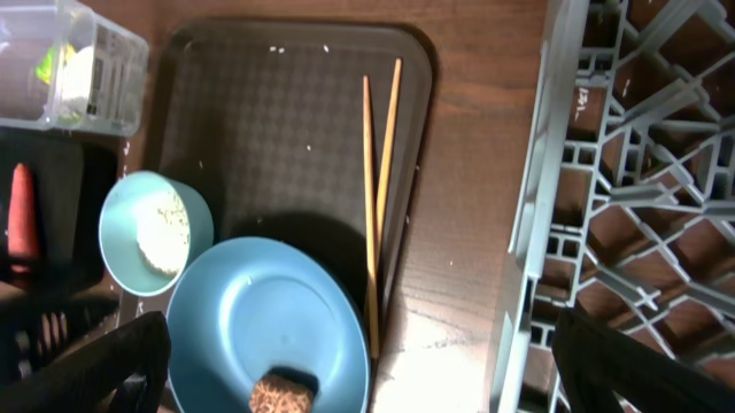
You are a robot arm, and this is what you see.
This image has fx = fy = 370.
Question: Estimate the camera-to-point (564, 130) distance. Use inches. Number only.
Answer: 7.5

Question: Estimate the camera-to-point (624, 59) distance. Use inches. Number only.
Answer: 10.0

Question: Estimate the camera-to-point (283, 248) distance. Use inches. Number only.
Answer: 12.8

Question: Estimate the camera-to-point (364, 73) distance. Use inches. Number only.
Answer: 13.0

